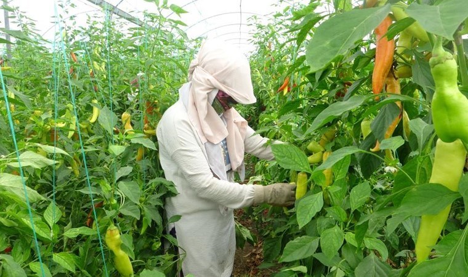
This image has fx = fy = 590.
Looking at this photo, what's the depth of the face covering cloth at pixel 228,80? Answer in feet. Answer in JSON.
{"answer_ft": 7.3}

Give the 3D distance separating the shirt sleeve at pixel 204,173 and the spot at 79,181. Answer in feet. Answer in JSON.
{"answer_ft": 1.5}

how far away is the protective work glove at pixel 275,194 from the face covering cloth at pixel 228,80
Answer in feet. Answer in JSON.
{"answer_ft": 1.5}

If I'm looking through this camera, how far away is the shirt sleeve at pixel 204,173? Answer in feet. Answer in JSON.
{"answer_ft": 7.3}

